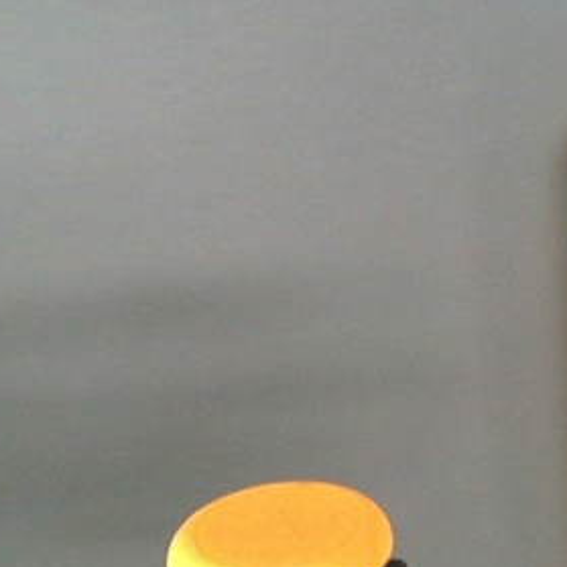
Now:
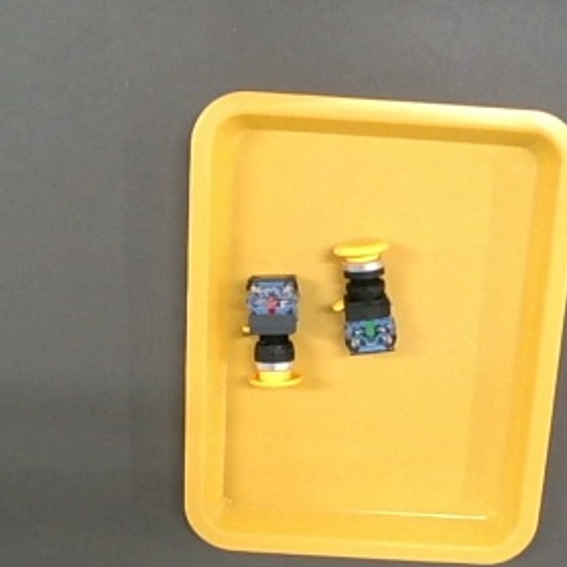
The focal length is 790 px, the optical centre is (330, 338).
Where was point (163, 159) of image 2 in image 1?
[530, 191]
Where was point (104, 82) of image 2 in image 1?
[430, 94]
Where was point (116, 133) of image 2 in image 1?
[456, 165]
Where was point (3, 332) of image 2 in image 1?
[325, 458]
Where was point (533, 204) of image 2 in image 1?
out of view
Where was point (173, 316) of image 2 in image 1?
[562, 406]
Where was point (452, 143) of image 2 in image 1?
out of view
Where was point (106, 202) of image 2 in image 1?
[451, 266]
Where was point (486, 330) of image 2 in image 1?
out of view
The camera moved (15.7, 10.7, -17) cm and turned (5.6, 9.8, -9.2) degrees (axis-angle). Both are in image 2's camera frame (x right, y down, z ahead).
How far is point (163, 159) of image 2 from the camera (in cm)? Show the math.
In image 1: (530, 191)
Lens distortion: small
Without the rotation = (530, 191) rotated by (-5.6, -9.8, 9.2) degrees = (404, 294)
Parallax in x = 404 - 163 = 241 px
Pixels from centre = 404 - 330 = 74 px
Depth = (focal length * move right - pixels from centre * move ahead) / parallax = (790 * 15.7 - 74 * (-17)) / 241 = (12403 - (-1258)) / 241 = 13661 / 241 = 56.7 cm
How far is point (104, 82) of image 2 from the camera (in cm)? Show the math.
In image 1: (430, 94)
Lens distortion: small
Without the rotation = (430, 94) rotated by (-5.6, -9.8, 9.2) degrees = (324, 186)
Parallax in x = 324 - 104 = 220 px
Pixels from centre = 324 - 330 = -6 px
Depth = (focal length * move right - pixels from centre * move ahead) / parallax = (790 * 15.7 - (-6) * (-17)) / 220 = (12403 - 102) / 220 = 12301 / 220 = 55.9 cm
